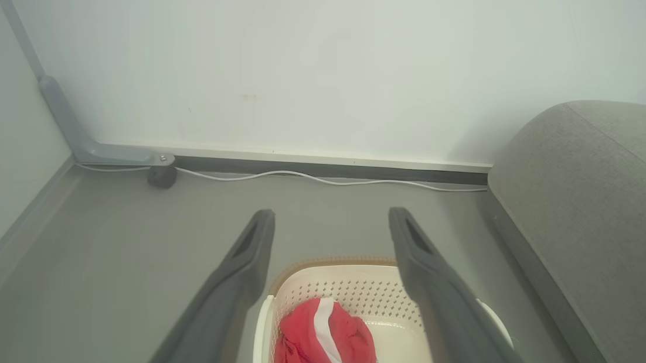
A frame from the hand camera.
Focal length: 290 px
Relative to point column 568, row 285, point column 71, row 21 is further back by 8.4 cm.
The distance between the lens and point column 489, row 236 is 70.0 cm.
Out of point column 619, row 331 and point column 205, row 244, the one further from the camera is point column 205, row 244.
